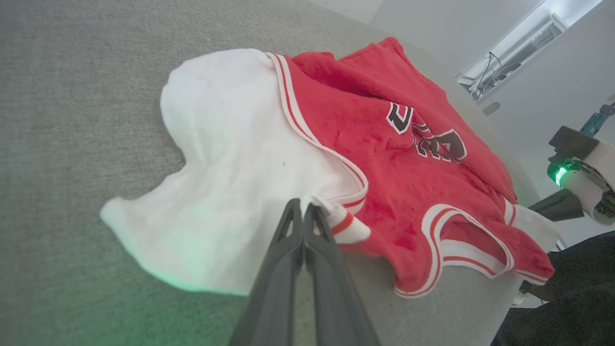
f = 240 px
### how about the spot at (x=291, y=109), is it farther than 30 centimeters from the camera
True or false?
false

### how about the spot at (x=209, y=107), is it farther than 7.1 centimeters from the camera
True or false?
true

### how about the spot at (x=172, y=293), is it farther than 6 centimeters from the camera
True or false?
true

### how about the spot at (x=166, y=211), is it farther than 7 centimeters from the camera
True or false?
true

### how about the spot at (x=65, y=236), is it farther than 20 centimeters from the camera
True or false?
false

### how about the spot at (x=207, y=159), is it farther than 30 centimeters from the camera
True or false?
false

